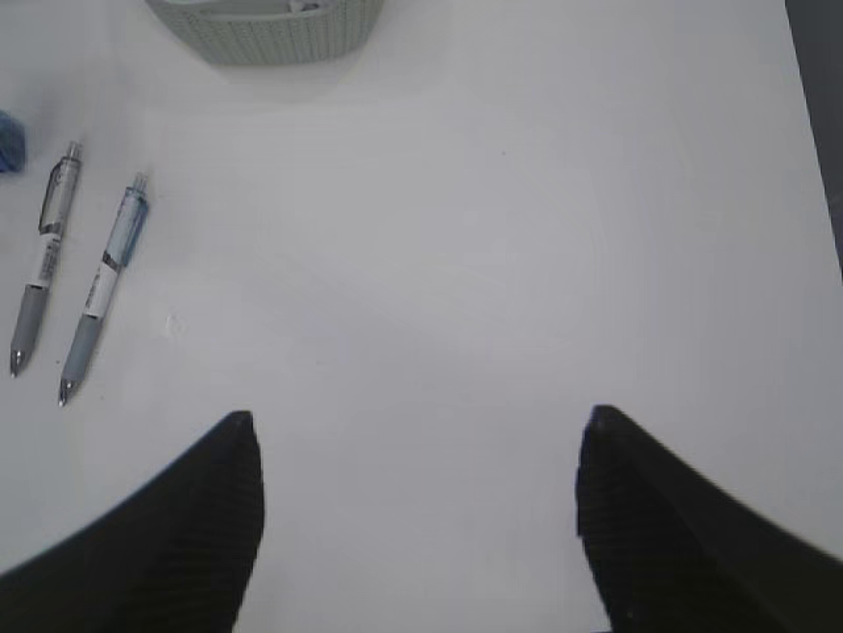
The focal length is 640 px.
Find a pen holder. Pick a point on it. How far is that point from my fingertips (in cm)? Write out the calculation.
Where the fingertips would meet: pixel (418, 427), depth: about 12.1 cm
Pen holder: pixel (229, 32), depth: about 38.0 cm
Forward = object depth - fingertip depth = 38.0 - 12.1 = 25.9 cm
Right of the fingertips: about -11.2 cm
Down from the fingertips: about -17.6 cm
Total distance = sqrt(forward^2 + right^2 + down^2) = sqrt(25.9^2 + (-11.2)^2 + (-17.6)^2) = 33.3 cm
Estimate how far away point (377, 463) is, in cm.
40.7
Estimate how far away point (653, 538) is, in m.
0.088
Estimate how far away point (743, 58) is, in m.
0.469
